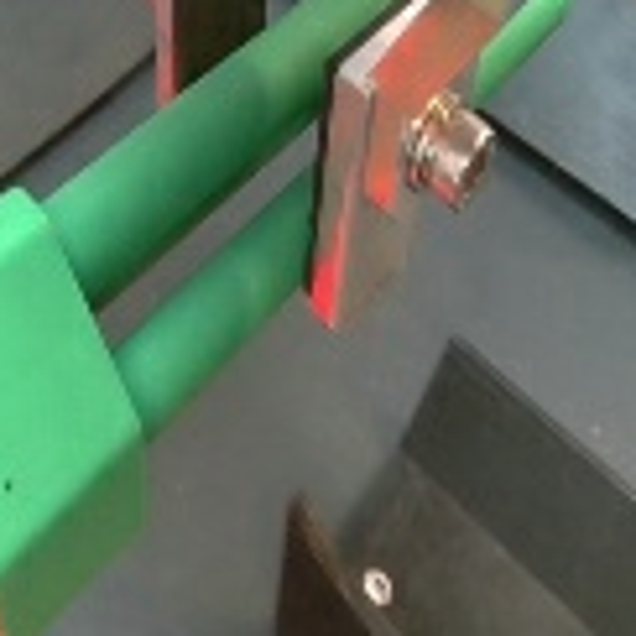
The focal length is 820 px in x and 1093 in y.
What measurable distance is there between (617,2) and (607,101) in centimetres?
3.5

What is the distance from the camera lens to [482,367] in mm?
317

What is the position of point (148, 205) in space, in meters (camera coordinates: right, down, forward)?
(-0.026, -0.013, 0.125)

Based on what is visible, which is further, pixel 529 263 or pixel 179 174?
pixel 529 263

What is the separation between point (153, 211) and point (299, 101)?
0.034 meters

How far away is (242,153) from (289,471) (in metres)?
0.203

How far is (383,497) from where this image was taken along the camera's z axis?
1.052ft

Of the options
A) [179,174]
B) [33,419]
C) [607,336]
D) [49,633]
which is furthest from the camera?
[607,336]

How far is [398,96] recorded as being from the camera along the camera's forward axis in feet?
0.403

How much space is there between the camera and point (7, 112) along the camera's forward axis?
379 millimetres

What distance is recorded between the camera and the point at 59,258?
0.106m

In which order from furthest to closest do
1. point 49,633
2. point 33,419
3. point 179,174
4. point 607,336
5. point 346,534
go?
point 607,336 → point 346,534 → point 49,633 → point 179,174 → point 33,419

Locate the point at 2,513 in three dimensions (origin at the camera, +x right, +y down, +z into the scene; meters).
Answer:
(-0.040, 0.018, 0.098)

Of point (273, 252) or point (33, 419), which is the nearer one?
point (33, 419)

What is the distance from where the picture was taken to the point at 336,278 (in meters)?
0.143

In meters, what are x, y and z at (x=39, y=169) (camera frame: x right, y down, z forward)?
(-0.137, -0.055, 0.392)

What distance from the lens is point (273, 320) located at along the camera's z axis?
36.4 centimetres

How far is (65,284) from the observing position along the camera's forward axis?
10.6cm

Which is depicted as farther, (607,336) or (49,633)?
(607,336)

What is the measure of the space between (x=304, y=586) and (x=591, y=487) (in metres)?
0.112

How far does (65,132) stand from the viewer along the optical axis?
0.405m

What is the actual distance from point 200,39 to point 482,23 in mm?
55

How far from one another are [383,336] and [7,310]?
0.273 metres
